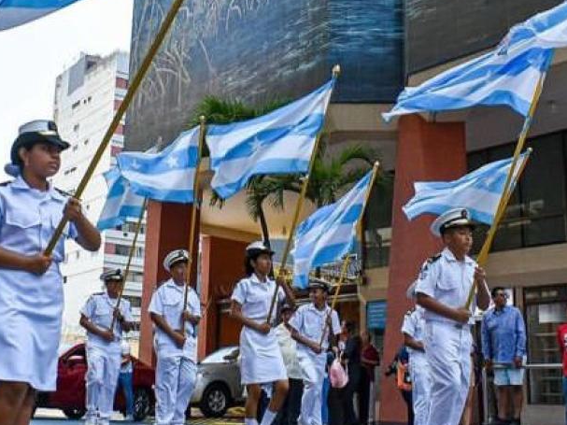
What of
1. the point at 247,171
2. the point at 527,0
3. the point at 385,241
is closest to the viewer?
the point at 247,171

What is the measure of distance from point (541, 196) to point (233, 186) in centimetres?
1167

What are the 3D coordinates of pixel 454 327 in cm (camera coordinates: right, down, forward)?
(151, 101, 751)

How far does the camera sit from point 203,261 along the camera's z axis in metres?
33.6

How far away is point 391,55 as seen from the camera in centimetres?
1967

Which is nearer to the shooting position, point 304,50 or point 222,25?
point 304,50

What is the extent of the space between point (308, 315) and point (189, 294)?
3.12 m

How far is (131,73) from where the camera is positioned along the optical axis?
3701 cm

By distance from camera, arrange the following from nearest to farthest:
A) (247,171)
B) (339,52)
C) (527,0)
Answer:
1. (247,171)
2. (527,0)
3. (339,52)

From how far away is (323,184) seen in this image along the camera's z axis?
20.1 m

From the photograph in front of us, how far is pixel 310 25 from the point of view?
2105 centimetres

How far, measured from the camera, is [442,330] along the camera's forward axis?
7.46 metres

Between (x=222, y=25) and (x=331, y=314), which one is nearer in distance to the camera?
(x=331, y=314)

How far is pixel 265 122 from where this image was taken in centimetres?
1185

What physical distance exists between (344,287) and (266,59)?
751 centimetres

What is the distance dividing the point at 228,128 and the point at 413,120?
23.5 ft

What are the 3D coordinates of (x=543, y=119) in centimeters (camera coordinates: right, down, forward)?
(600, -216, 1962)

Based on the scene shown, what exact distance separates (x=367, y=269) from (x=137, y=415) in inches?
370

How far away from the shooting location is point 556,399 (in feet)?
63.2

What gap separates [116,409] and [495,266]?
31.8 ft

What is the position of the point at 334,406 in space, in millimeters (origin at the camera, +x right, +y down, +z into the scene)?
(965, 3654, 15981)

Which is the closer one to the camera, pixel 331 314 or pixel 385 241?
pixel 331 314

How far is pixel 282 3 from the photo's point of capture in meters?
22.4
